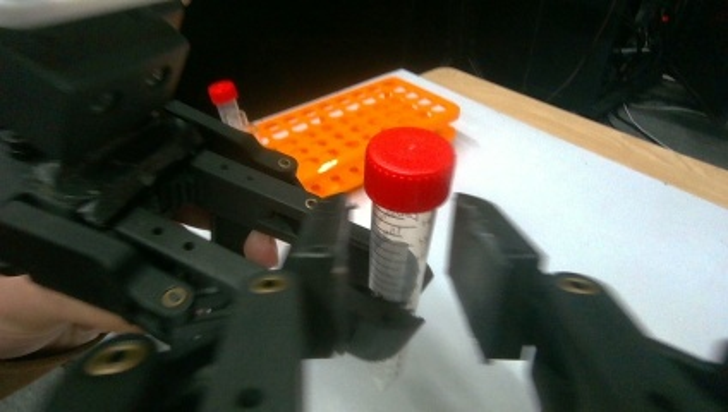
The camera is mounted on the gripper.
To pick up the red cap at (418,184), how wide is it across? No need to be exact. Spell it out. two centimetres
depth from camera for the red cap at (418,184)
No need to be exact. Spell it out. nine centimetres
